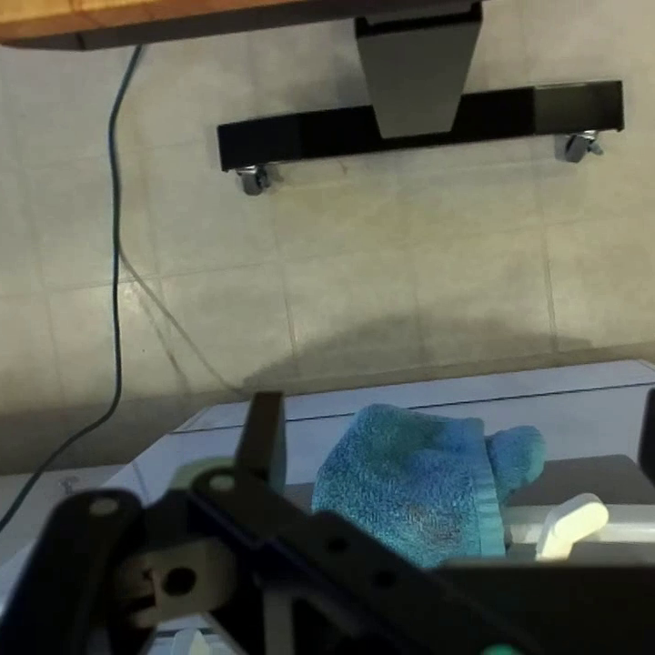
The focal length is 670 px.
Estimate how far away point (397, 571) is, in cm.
8.7
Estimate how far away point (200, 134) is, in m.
1.167
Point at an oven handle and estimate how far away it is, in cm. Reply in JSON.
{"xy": [629, 525], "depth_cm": 40.4}
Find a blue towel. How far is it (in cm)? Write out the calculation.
Position in the image: (405, 491)
Endpoints: (317, 472), (506, 501)
Size in the image = sqrt((506 - 317)**2 + (501 - 472)**2) = 191 px
True size ~ 12.2 cm
Depth = focal length * true size / size in the image = 670 * 12.2 / 191 = 42.8 cm
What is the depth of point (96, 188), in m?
1.206
